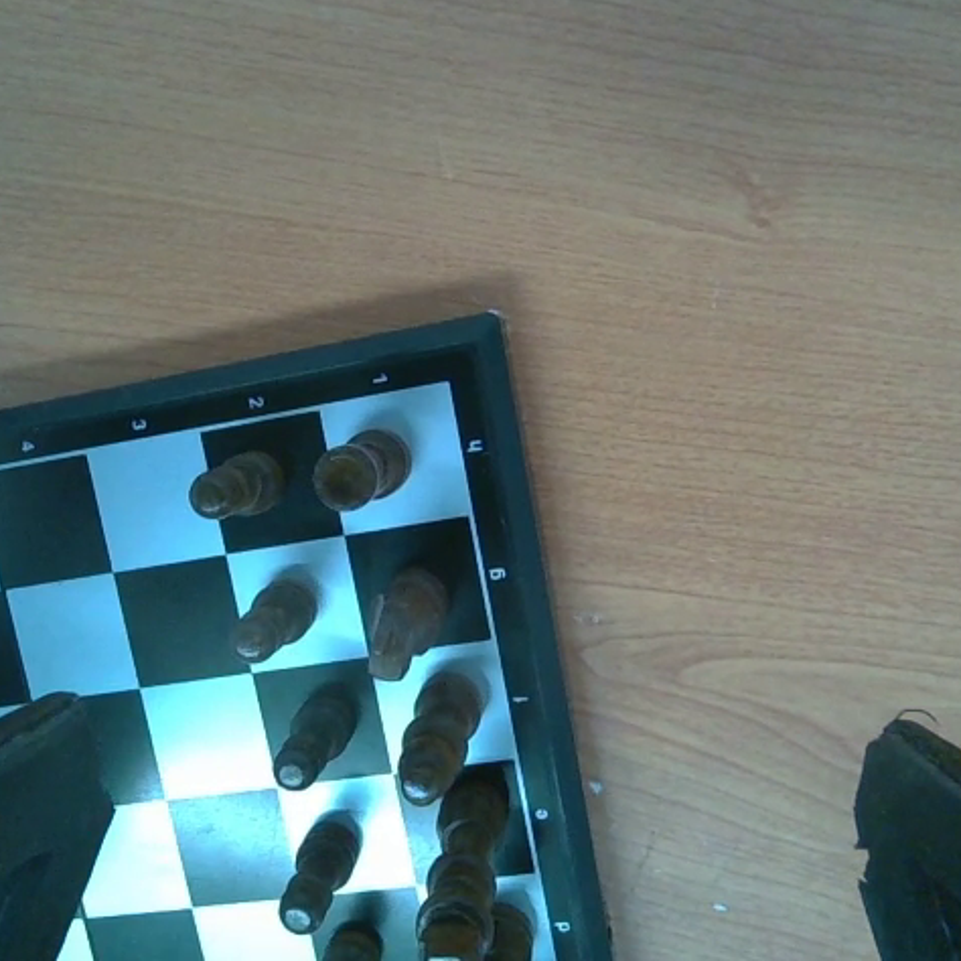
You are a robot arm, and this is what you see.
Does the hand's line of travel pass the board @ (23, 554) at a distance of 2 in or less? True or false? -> False
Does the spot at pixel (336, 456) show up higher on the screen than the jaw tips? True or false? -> True
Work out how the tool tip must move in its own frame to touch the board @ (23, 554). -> 4.8 in left, 1.4 in down and 4.0 in forward
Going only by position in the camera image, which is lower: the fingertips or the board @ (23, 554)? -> The fingertips
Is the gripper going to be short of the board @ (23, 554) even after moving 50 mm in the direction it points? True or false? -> True
